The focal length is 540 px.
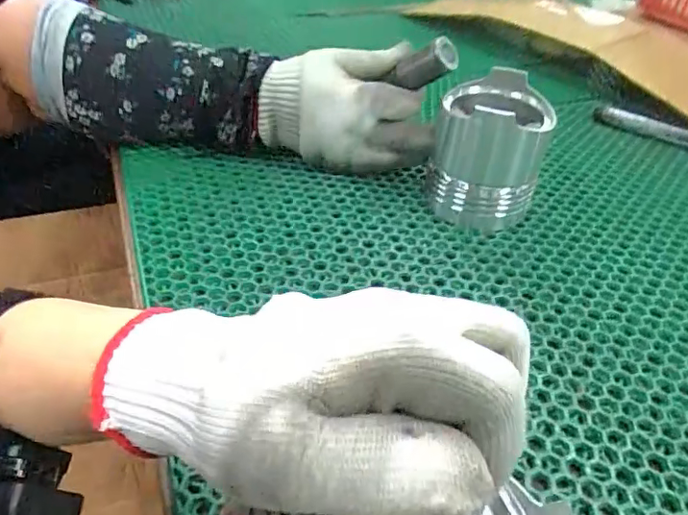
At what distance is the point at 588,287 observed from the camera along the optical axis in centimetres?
36.9

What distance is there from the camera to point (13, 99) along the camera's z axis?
0.48 m

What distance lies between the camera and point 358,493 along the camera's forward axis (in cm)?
13.2

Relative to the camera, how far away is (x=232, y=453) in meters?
0.14

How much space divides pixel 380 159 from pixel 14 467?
1.050 ft

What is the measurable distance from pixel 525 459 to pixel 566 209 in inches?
9.35

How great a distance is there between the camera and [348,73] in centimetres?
41.4

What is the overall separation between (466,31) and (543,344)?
0.48m

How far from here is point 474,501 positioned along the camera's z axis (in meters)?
0.13

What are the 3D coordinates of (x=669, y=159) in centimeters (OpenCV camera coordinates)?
(31.0, -9.4, 51.2)

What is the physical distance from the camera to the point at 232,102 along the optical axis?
43.0 cm

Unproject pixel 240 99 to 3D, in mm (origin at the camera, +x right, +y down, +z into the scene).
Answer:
(-82, -126, 429)

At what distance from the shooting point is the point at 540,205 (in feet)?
1.45

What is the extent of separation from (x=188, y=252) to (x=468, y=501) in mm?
289

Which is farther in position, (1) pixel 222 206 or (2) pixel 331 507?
(1) pixel 222 206

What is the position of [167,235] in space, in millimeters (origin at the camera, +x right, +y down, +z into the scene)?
(-127, -16, 388)

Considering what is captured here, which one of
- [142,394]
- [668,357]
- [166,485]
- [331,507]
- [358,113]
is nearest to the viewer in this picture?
[331,507]

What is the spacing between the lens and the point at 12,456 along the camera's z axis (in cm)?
20.8

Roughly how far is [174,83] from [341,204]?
0.16 m

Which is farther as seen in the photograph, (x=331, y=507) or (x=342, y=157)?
(x=342, y=157)

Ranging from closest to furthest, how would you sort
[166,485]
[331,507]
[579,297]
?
[331,507], [166,485], [579,297]

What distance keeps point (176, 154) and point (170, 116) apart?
38mm

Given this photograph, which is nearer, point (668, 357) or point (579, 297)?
point (668, 357)
